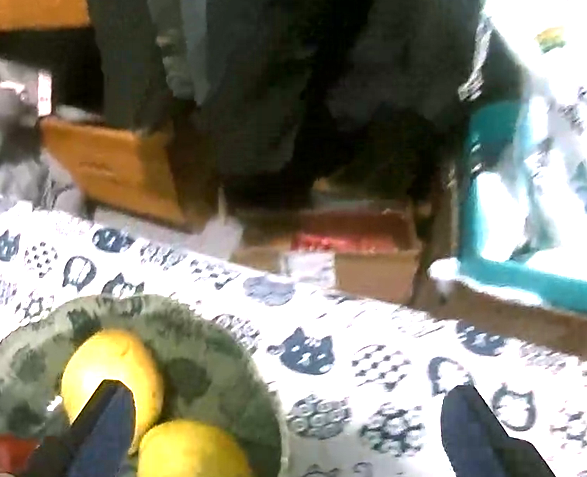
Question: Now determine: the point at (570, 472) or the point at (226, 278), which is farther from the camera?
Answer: point at (226, 278)

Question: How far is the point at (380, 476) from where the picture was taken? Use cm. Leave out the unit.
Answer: 24.8

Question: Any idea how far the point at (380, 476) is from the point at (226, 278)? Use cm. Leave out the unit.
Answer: 18.7

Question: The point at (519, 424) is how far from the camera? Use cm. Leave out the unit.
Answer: 27.6

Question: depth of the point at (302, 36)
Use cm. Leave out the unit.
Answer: 45.1

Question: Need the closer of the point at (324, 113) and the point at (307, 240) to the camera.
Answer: point at (324, 113)

